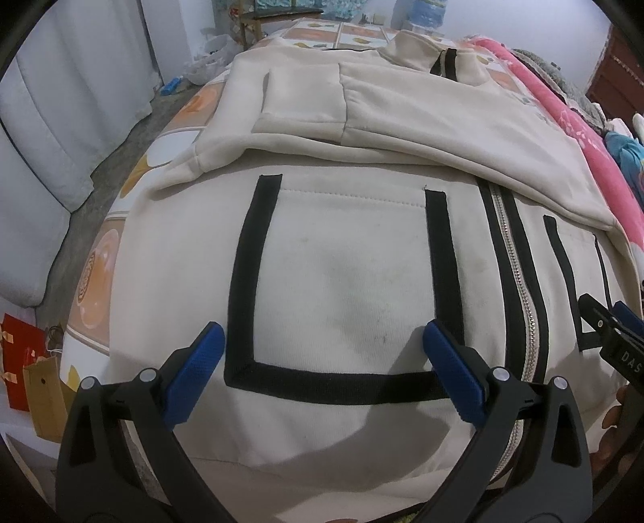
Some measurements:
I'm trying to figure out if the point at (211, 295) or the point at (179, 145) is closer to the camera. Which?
The point at (211, 295).
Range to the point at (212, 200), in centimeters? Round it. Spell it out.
Fourteen centimetres.
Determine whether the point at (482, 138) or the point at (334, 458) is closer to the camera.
The point at (334, 458).
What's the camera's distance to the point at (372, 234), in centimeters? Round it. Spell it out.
Thirteen centimetres.
